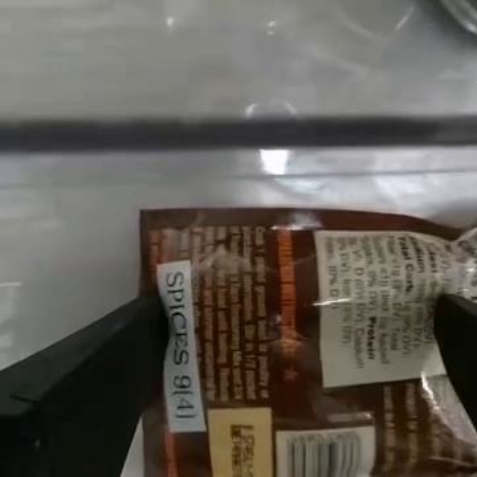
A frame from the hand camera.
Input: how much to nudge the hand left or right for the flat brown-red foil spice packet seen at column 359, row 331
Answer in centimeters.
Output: right by 1.5 cm
